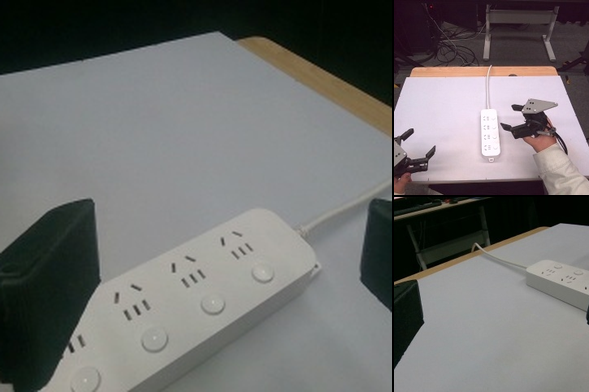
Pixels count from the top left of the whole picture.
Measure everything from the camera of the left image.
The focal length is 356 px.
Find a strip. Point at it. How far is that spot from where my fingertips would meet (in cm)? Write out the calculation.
Where the fingertips would meet: pixel (220, 216), depth ≈ 11.2 cm
Strip: pixel (188, 294), depth ≈ 22.9 cm
Forward = object depth - fingertip depth = 22.9 - 11.2 = 11.7 cm
Right of the fingertips ≈ -1.1 cm
Down from the fingertips ≈ 5.7 cm
Distance = √(forward² + right² + down²) = √(11.7² + (-1.1)² + 5.7²) = 13.1 cm
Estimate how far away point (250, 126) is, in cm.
42.6
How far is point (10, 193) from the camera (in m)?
0.328
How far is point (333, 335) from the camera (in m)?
0.247
